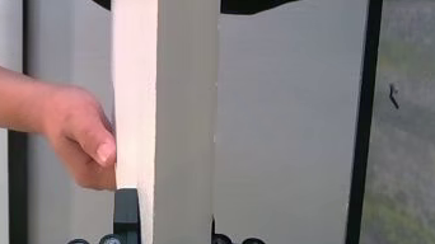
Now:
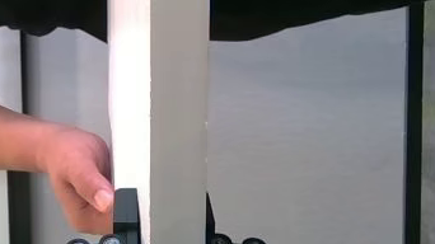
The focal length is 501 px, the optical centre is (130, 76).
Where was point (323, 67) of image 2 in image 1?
[292, 16]
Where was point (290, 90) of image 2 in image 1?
[261, 35]
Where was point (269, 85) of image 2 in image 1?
[242, 29]
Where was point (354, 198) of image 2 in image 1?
[311, 133]
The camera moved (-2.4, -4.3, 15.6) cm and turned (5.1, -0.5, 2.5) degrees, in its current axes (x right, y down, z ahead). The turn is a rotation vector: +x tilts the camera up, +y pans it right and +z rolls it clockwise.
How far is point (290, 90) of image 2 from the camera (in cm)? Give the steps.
In image 1: (261, 35)
Lens distortion: small
Without the rotation = (261, 35) rotated by (-5.1, 0.5, -2.5) degrees = (264, 74)
Parallax in x = 264 - 290 = -26 px
Pixels from centre = 264 - 130 = 134 px
Depth = (focal length · move right - pixels from centre · move ahead) / parallax = (501 · (-2.4) - 134 · 15.6) / (-26) = (-1202.4 - 2090.4) / (-26) = -3292.8 / (-26) = 126.6 cm
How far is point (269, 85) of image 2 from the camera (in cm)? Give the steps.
In image 1: (242, 29)
Lens distortion: small
Without the rotation = (242, 29) rotated by (-5.1, 0.5, -2.5) degrees = (245, 69)
Parallax in x = 245 - 269 = -24 px
Pixels from centre = 245 - 130 = 115 px
Depth = (focal length · move right - pixels from centre · move ahead) / parallax = (501 · (-2.4) - 115 · 15.6) / (-24) = (-1202.4 - 1794) / (-24) = -2996.4 / (-24) = 124.9 cm
